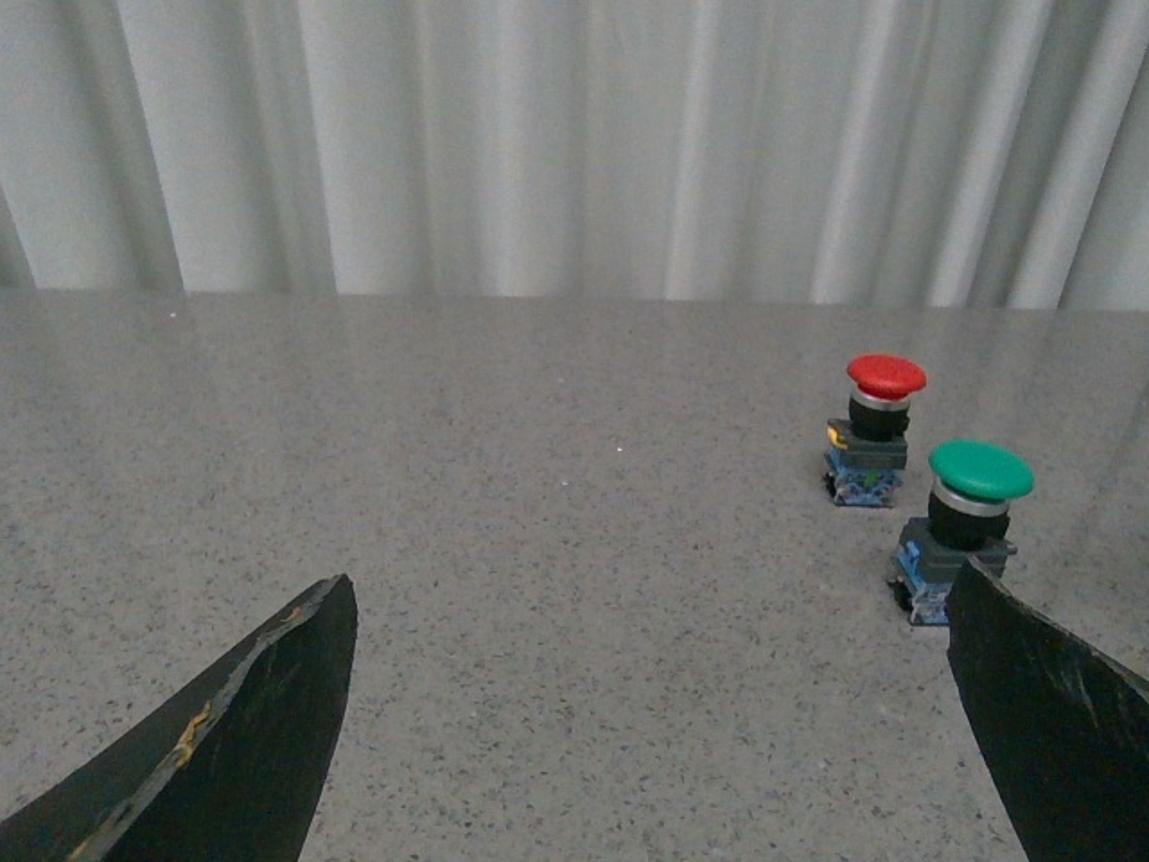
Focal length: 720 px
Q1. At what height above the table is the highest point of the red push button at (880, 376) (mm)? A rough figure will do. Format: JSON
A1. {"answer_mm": 77}

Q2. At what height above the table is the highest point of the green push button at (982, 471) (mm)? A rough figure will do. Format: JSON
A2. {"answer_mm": 75}

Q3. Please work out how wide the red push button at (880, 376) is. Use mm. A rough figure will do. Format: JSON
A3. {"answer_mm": 36}

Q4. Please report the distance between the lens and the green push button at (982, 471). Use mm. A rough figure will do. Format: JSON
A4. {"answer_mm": 281}

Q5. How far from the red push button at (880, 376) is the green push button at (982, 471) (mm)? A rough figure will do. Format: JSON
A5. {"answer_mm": 87}

